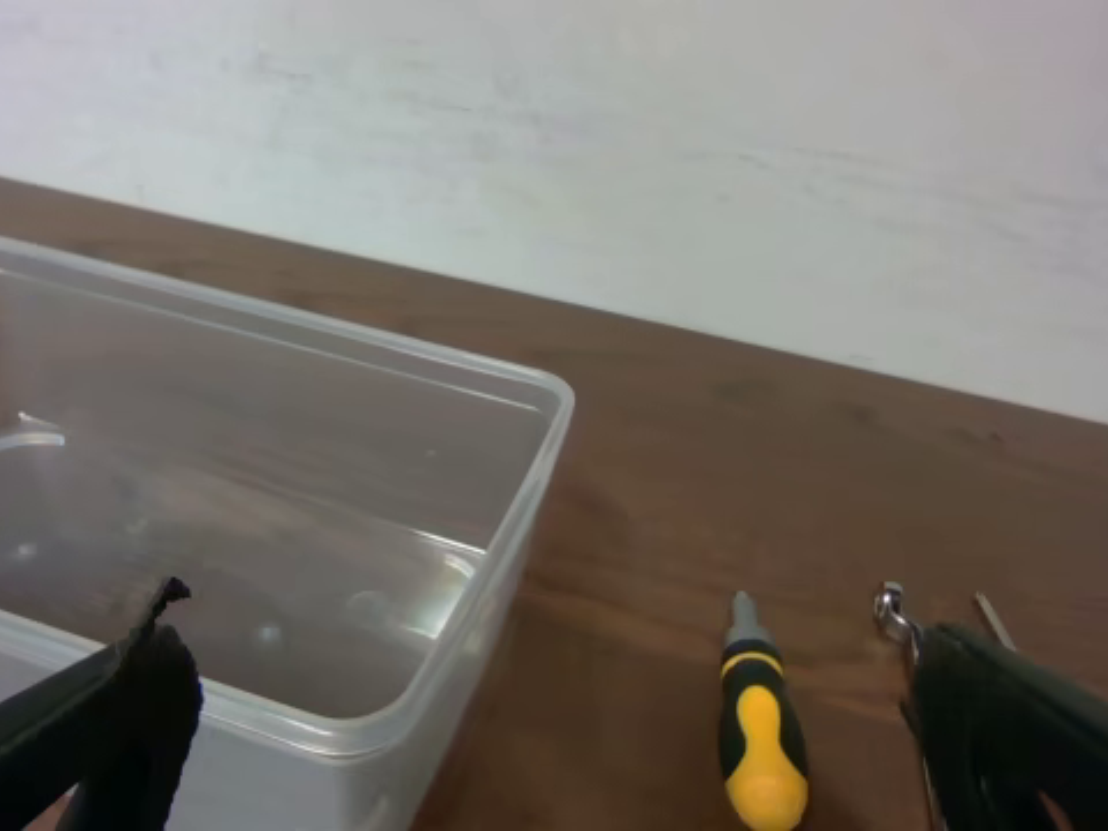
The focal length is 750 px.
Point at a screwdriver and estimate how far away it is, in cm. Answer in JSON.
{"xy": [762, 742], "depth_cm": 25.5}
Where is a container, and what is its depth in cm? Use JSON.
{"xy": [105, 425], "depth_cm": 38.3}
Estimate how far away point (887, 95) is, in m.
0.50
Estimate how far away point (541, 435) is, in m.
0.31
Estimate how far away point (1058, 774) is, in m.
0.07
